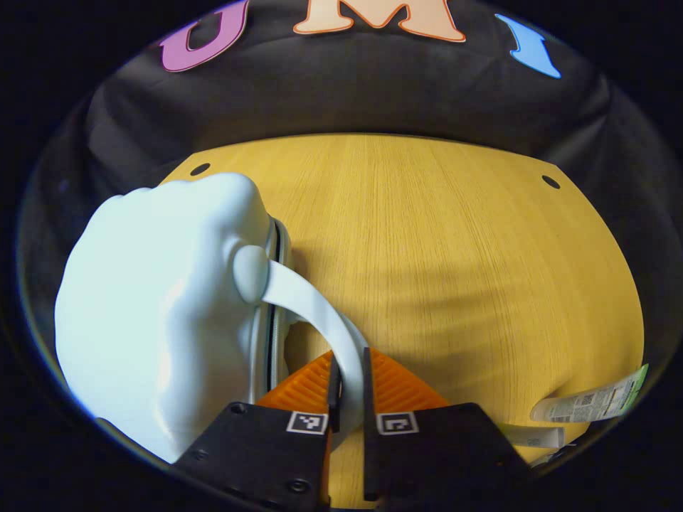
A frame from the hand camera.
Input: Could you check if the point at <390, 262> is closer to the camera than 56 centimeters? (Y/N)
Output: Y
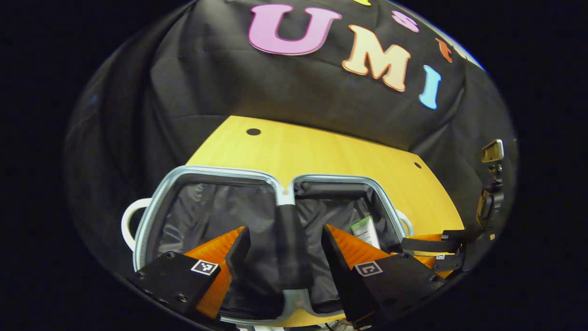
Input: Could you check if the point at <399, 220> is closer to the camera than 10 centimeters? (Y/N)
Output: N
